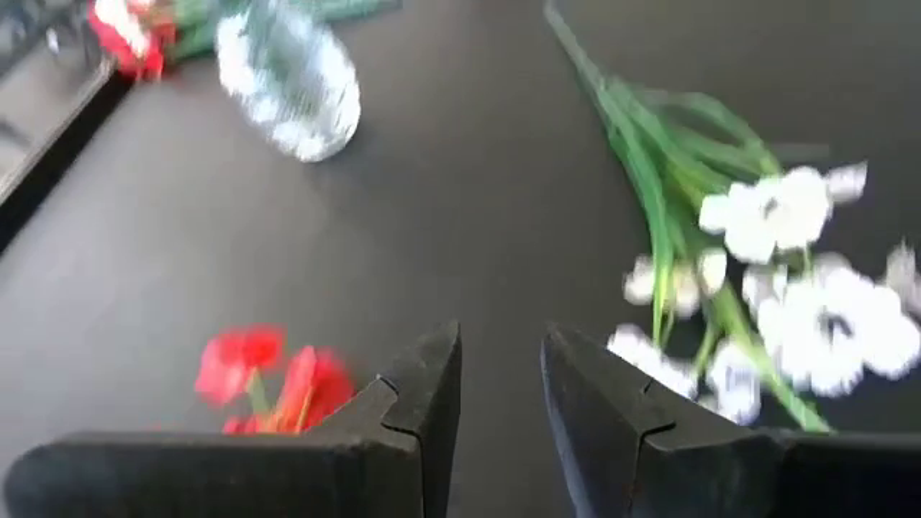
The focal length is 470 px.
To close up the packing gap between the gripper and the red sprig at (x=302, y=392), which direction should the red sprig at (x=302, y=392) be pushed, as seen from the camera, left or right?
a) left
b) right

b

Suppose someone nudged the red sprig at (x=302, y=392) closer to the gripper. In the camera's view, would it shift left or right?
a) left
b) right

b

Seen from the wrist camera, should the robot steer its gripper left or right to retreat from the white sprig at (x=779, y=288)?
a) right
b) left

b

